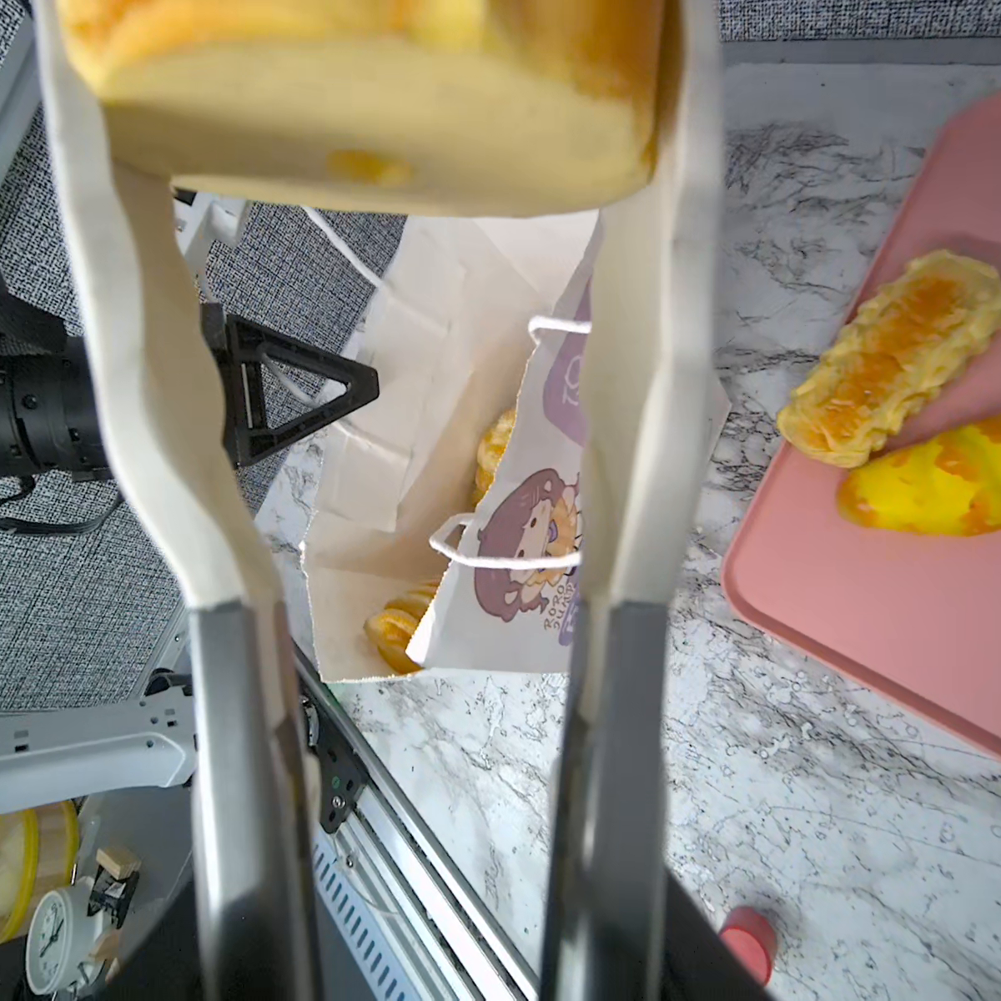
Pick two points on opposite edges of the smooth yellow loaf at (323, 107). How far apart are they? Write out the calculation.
True size ~ 6.5 cm
Edge pixels: (105, 107), (654, 107)
Apparent size = 654 - 105 = 549 px
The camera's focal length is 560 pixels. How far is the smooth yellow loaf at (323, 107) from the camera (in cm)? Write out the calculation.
Distance = focal length * true size / apparent size = 560 * 6.5 / 549 = 6.6 cm
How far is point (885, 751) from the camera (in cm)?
34.2
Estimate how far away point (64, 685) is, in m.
0.76
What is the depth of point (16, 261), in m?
0.55
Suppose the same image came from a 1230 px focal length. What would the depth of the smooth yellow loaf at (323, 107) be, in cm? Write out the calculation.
Distance = focal length * true size / apparent size = 1230 * 6.5 / 549 = 14.6 cm
